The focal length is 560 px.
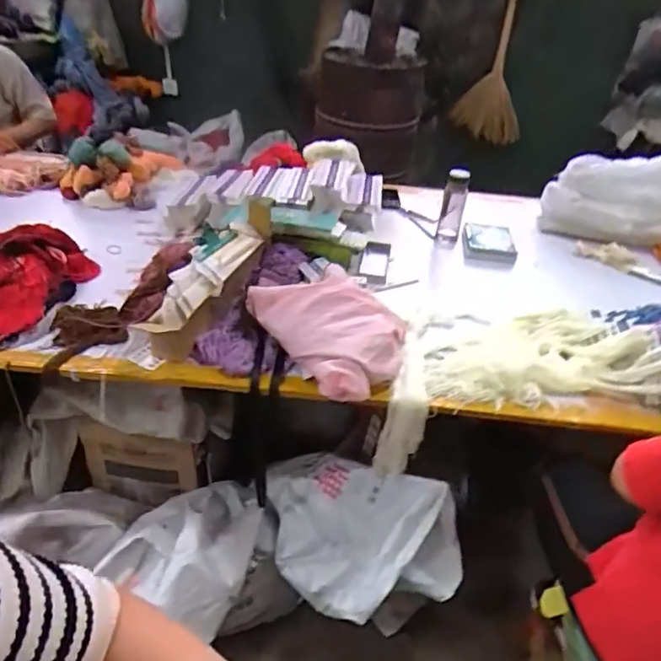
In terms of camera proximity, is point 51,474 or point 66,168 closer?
point 51,474

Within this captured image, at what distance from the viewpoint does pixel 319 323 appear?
1.126 metres

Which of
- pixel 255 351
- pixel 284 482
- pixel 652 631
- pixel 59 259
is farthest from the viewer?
pixel 284 482

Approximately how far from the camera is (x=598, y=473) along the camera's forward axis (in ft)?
4.112

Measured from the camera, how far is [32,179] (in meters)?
1.776

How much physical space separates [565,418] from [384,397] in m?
0.359

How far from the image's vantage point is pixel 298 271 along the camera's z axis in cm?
142.6

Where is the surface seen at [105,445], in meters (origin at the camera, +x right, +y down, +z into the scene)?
(-0.556, 0.285, 1.377)

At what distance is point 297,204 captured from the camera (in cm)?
151.7

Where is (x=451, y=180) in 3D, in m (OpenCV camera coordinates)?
(0.349, -0.434, 1.604)

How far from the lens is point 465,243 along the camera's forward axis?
1636 mm

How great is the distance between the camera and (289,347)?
113.7 centimetres

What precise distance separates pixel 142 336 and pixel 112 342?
0.068 metres

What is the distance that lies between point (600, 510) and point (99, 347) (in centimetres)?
115.5

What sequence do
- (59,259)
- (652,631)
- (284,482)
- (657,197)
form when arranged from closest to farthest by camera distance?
(652,631) → (59,259) → (284,482) → (657,197)

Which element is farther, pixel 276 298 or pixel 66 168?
pixel 66 168

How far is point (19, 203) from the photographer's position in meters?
1.688

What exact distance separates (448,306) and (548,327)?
40.6cm

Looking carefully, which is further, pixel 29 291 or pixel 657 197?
pixel 657 197

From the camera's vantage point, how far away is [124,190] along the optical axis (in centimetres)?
161.7

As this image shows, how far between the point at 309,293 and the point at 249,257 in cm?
22.0

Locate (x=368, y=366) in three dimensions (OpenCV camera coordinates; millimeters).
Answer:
(73, 70, 1088)

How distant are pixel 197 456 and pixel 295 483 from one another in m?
0.248
